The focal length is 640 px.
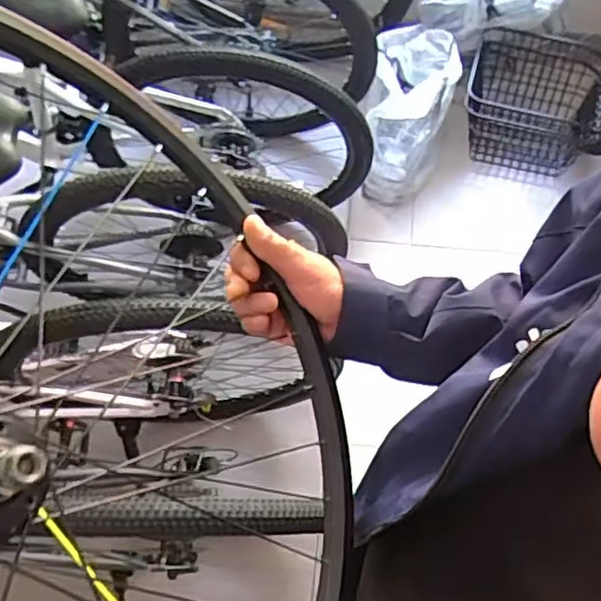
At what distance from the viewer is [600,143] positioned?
61.30 inches

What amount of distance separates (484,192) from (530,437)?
1.562m

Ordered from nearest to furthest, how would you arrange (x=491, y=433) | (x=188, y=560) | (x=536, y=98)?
(x=491, y=433) < (x=188, y=560) < (x=536, y=98)

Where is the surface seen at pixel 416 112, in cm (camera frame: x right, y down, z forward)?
(28.3, -45.6, 152.4)

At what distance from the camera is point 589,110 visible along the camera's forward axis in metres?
1.731

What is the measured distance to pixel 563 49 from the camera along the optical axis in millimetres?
1633

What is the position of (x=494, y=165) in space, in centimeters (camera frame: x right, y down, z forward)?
(55.4, -38.6, 177.9)

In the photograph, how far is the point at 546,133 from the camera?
166.0 centimetres

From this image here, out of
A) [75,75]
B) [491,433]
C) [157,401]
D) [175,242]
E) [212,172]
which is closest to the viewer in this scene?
[491,433]

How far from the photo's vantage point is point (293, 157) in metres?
1.472

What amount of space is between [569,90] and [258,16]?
0.868 m

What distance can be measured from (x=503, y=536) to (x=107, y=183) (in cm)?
94.4

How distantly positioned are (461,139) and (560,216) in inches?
57.30

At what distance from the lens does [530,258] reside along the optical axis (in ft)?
1.469

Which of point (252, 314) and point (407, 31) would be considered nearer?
point (252, 314)

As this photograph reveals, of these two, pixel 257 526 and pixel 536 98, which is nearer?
pixel 257 526

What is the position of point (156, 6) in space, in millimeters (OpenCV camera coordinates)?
(-346, -711, 1578)

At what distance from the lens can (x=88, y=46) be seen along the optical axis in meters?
1.630

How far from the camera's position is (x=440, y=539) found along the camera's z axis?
0.350m

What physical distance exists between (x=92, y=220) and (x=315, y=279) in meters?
0.783

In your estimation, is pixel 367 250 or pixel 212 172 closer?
pixel 212 172

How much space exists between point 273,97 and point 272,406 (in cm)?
77.5

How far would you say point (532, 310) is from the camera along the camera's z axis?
35.5 centimetres
